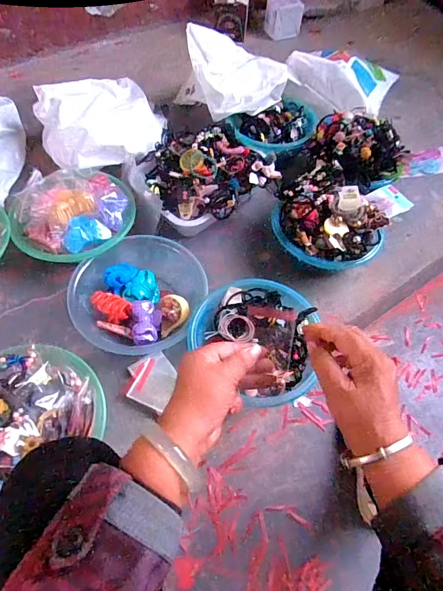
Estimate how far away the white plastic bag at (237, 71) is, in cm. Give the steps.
Edge pixels: (192, 70), (288, 71)
Real span ≈ 23.7 cm
Apparent span = sqrt((288 - 192)^2 + (71 - 70)^2) = 96 px
Focal length ≈ 380 px
Depth = focal length * real span / apparent span = 380 * 23.7 / 96 = 93.8 cm
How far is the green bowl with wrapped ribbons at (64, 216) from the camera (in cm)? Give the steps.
Edge pixels: (8, 215), (136, 215)
Real span ≈ 25.4 cm
Apparent span = 136 - 8 = 128 px
Depth = focal length * real span / apparent span = 380 * 25.4 / 128 = 75.4 cm
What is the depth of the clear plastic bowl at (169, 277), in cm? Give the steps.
Edge pixels: (66, 294), (207, 294)
Real span ≈ 26.2 cm
Apparent span = 207 - 66 = 141 px
Depth = focal length * real span / apparent span = 380 * 26.2 / 141 = 70.6 cm
